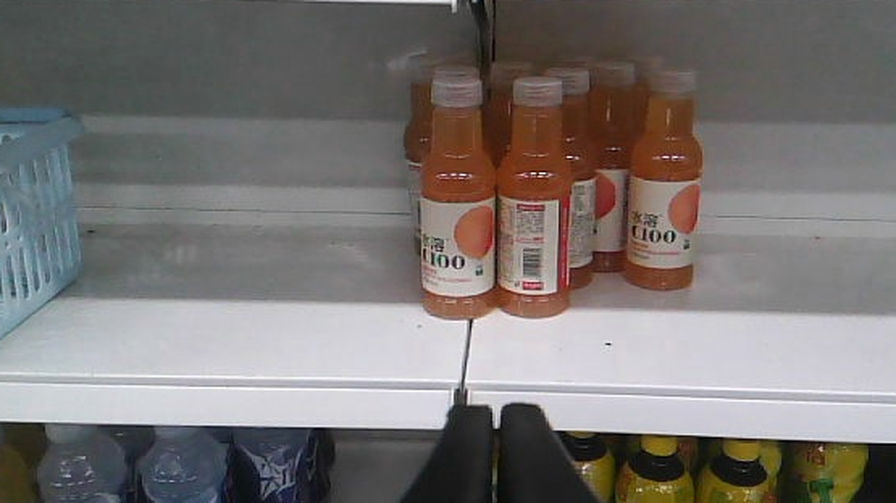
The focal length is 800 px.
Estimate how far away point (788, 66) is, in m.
0.817
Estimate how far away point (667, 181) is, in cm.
69.4
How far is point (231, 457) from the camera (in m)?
0.761
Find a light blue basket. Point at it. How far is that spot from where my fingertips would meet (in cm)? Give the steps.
Where the fingertips would meet: pixel (492, 465), depth ~ 12.0 cm
Light blue basket: pixel (29, 231), depth ~ 64.9 cm
Forward = object depth - fingertip depth = 64.9 - 12.0 = 52.9 cm
Right of the fingertips ~ -37.2 cm
Down from the fingertips ~ -5.9 cm
Total distance = sqrt(forward**2 + right**2 + down**2) = sqrt(52.9**2 + (-37.2)**2 + (-5.9)**2) = 64.9 cm
